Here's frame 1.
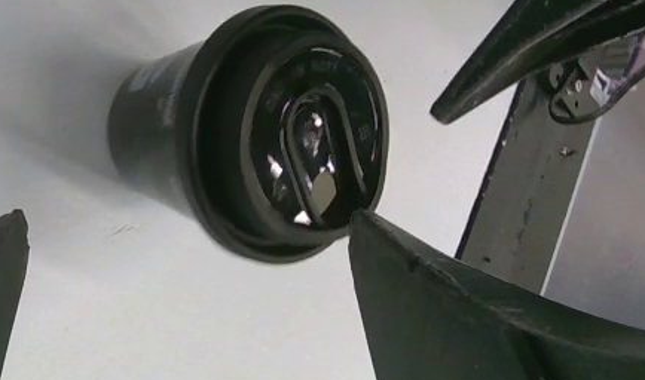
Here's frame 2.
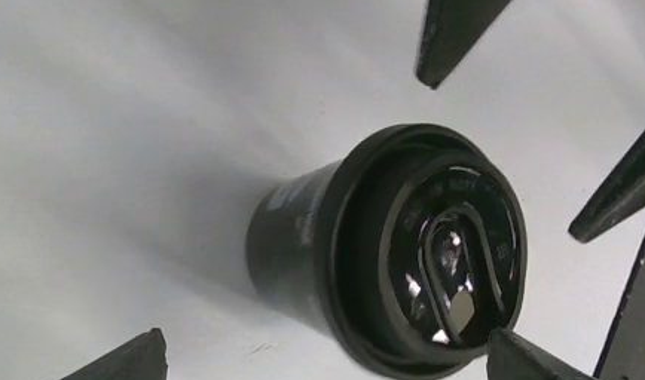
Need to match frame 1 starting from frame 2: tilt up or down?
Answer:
Down
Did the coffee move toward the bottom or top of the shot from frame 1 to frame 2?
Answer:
Bottom
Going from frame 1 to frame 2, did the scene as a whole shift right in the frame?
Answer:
Yes
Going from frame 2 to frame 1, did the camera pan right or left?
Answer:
Right
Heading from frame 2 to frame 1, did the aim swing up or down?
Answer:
Down
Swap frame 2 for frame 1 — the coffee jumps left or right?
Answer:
Left
